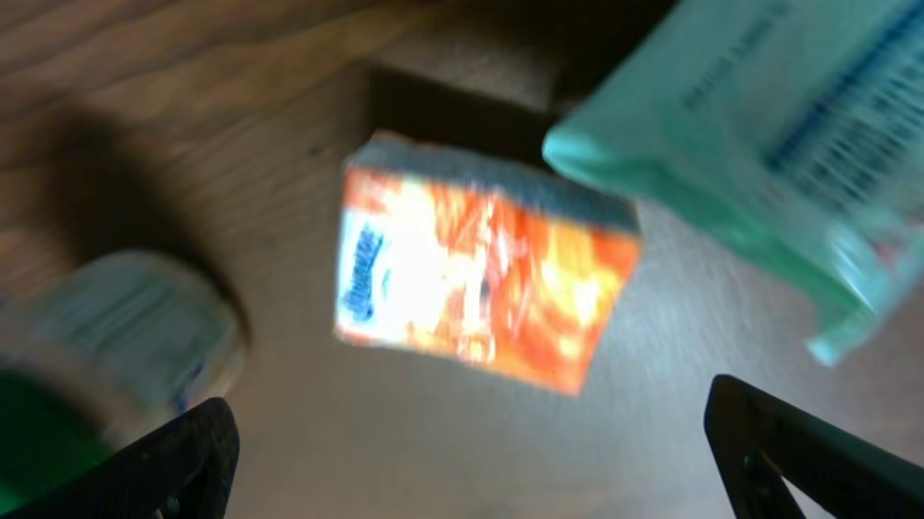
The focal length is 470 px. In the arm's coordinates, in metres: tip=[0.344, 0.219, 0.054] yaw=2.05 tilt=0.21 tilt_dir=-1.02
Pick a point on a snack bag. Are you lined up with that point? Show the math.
Snack bag: at (488, 251)
Going straight down, the gripper lands at: (480, 346)
Error right in the image ≈ 0.002 m
Error up in the image ≈ 0.027 m
Image right, in the arm's axes = (cos(yaw), sin(yaw)) = (cos(2.05), sin(2.05)) = (-0.461, 0.887)
Image up, in the arm's axes = (-sin(yaw), cos(yaw)) = (-0.887, -0.461)
Move = error right × image right + error up × image up = 0.002 × (-0.461, 0.887) + 0.027 × (-0.887, -0.461) = (-0.025, -0.011) m
Target = tip + move = (0.344, 0.219) + (-0.025, -0.011) = (0.319, 0.208) m
Length of the move = √((-0.025)² + (-0.011)²) = 0.027 m
Lined up (within 0.02 m)? 0.027 ≥ 0.02, so no
